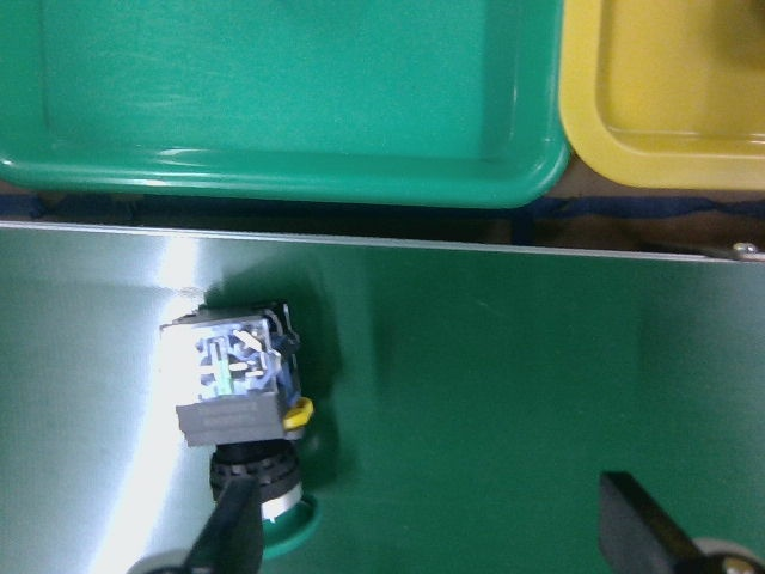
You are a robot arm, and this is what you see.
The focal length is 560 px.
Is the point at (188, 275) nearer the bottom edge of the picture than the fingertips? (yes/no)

no

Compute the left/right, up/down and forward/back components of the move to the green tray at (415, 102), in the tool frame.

right: 0.1 cm, up: 12.9 cm, forward: 9.9 cm

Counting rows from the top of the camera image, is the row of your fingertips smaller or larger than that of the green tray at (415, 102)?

larger

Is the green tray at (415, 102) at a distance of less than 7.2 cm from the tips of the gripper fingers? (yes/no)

no

